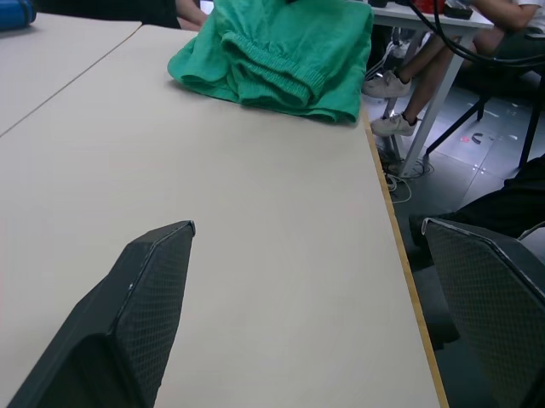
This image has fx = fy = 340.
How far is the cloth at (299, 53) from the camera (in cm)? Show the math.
Actual size ~ 22.3 cm
Endpoints: (196, 35), (365, 65)
Size in the image = sqrt((365 - 196)**2 + (65 - 35)**2) = 172 px
Depth = focal length * actual size / size in the image = 340 * 22.3 / 172 = 44.1 cm
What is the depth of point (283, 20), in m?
0.448
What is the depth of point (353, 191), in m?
0.315
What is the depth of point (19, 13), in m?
0.498
